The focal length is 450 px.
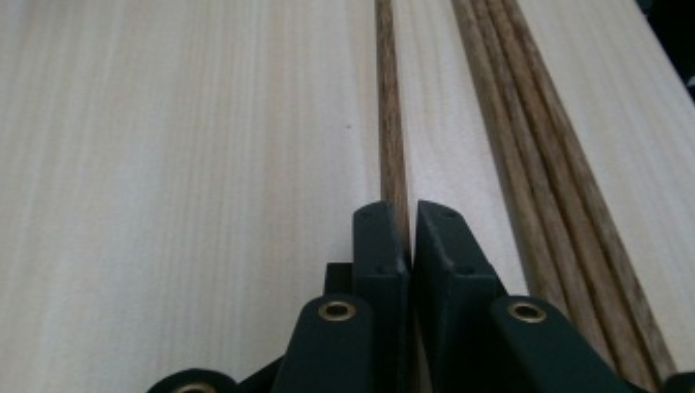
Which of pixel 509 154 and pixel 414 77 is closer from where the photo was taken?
pixel 509 154

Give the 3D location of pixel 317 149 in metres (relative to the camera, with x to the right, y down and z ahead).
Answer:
(-0.009, -0.014, 0.132)

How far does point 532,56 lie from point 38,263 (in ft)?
0.508

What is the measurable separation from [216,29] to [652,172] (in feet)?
0.480

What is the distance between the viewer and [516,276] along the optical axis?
111mm

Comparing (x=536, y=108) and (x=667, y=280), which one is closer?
(x=667, y=280)

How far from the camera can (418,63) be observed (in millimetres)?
148

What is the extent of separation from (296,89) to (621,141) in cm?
10.0

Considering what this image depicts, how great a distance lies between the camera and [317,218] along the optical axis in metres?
0.121

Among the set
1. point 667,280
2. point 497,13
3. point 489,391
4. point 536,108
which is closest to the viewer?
point 489,391

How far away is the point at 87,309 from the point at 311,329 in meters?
0.073

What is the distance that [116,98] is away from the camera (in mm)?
145

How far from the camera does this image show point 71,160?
0.437 feet

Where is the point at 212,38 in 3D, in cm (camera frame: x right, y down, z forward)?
(-4.6, -5.4, 15.7)

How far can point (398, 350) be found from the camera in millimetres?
77

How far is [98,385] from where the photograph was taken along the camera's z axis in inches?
4.00

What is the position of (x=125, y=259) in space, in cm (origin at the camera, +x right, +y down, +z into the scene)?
(-5.7, 1.6, 11.7)

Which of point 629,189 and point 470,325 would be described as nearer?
point 470,325

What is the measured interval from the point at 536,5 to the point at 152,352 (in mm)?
165

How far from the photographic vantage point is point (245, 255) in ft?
0.382

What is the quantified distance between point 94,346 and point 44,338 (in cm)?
1.2

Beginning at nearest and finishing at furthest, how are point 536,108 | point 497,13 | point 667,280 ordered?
point 667,280, point 536,108, point 497,13

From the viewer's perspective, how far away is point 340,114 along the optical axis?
0.138 metres
